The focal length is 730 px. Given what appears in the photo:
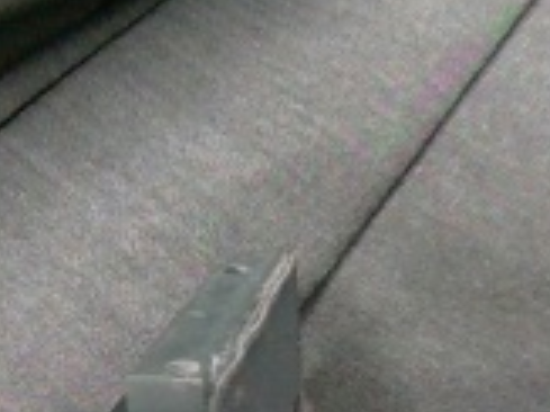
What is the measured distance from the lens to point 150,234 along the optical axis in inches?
4.36

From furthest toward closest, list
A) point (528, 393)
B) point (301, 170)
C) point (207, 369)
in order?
point (301, 170), point (528, 393), point (207, 369)

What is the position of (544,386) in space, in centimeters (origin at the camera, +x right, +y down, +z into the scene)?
(3.6, 2.4, 9.1)

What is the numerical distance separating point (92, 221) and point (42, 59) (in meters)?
0.043

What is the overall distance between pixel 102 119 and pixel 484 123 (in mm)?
62

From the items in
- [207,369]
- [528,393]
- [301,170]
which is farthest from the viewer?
[301,170]

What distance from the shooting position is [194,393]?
64mm

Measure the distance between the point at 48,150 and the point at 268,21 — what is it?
4.6cm

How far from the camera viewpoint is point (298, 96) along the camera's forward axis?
5.18 inches

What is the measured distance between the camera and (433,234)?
0.114 metres

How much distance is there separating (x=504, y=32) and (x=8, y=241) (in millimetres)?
89

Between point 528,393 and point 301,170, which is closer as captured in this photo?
point 528,393

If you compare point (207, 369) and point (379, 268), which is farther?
point (379, 268)

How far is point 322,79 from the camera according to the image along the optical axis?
0.133 m

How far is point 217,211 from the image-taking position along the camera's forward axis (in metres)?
0.111

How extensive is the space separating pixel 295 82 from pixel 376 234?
0.034 metres

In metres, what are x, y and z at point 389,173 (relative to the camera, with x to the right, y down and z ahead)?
(0.019, -0.005, 0.120)

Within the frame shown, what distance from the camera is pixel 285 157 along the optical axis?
0.124 metres

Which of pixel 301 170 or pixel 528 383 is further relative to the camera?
pixel 301 170

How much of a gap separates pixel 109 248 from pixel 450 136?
0.186 feet

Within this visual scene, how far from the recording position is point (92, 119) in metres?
0.124

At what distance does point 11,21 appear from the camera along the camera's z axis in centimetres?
14.5

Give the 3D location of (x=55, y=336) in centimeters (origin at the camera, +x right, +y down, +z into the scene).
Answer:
(-2.9, 1.8, 10.6)
